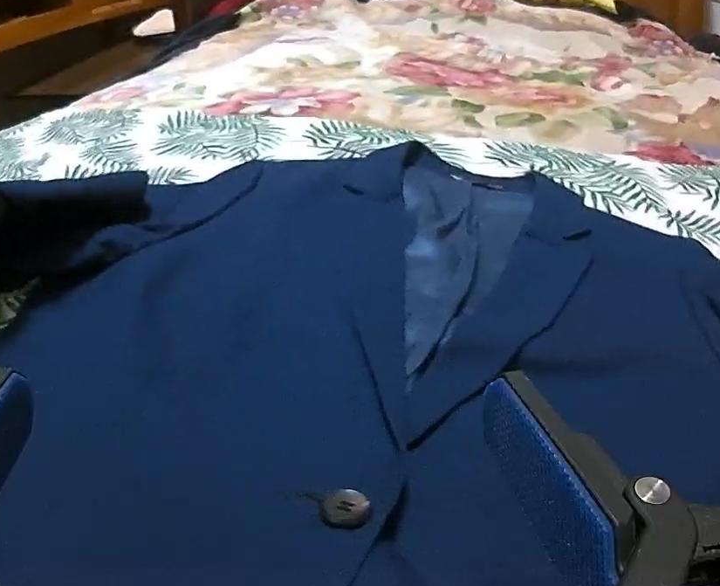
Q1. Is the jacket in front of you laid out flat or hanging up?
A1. The jacket is laid out flat on the bed.

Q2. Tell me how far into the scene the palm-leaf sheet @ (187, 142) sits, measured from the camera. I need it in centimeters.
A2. 58.7 cm

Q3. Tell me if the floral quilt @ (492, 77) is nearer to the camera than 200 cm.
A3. yes

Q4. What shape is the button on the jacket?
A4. The button is round.

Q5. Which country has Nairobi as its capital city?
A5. Kenya

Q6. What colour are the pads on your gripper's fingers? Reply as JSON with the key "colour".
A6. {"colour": "blue"}

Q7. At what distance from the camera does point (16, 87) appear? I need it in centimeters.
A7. 124.2 cm

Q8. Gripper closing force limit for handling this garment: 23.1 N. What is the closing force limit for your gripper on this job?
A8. 23.1 N

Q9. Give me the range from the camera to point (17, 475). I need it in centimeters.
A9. 19.1 cm

